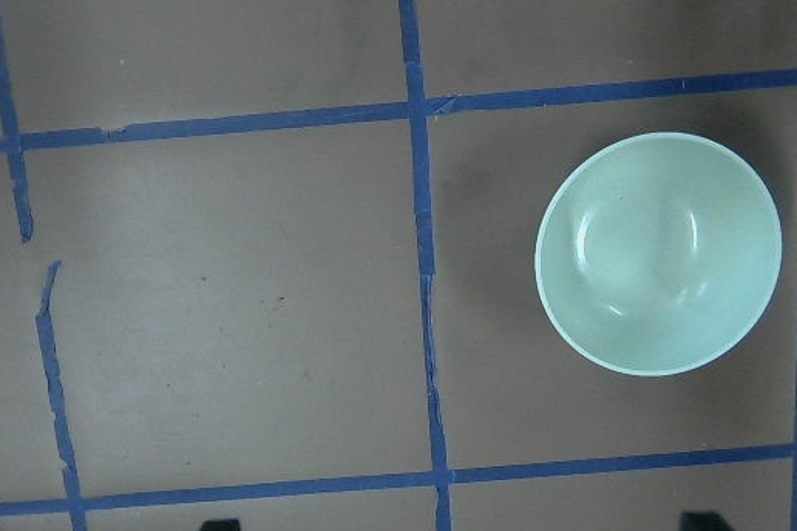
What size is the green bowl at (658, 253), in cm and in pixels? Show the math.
Actual size ≈ 13.2 cm
Edges: (536, 253), (780, 253)
Apparent size = 780 - 536 = 244 px
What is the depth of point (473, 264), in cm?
45.1
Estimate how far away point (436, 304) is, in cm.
45.6
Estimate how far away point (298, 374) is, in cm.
46.5
